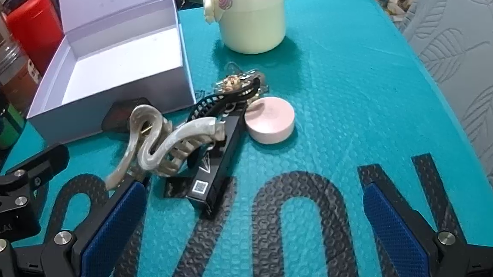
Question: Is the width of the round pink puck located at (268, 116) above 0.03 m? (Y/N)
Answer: Y

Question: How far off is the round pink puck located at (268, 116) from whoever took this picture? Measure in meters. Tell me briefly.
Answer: Around 0.259 m.

